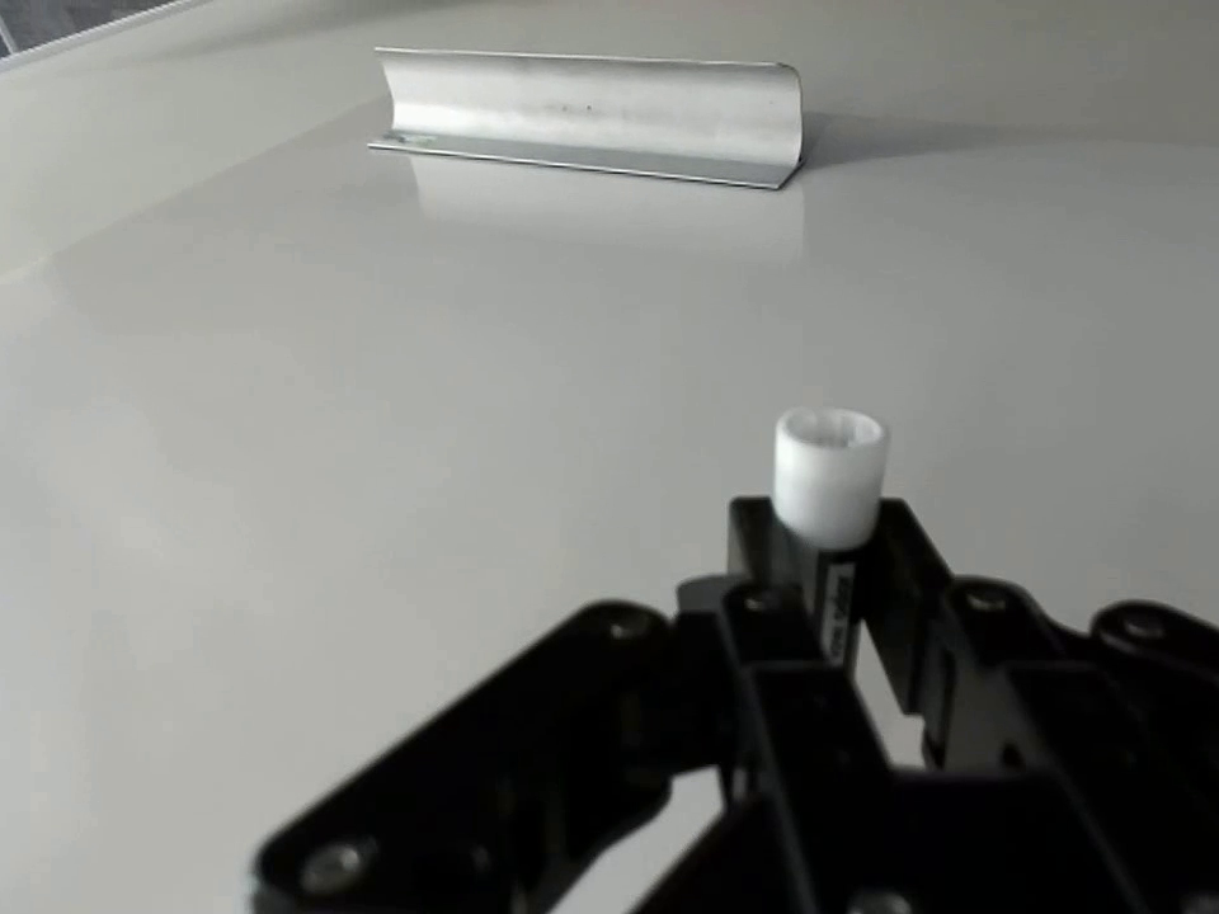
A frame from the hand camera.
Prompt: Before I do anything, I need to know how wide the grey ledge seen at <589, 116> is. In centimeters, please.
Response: 6.5 cm

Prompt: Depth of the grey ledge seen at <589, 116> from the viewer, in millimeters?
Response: 571 mm

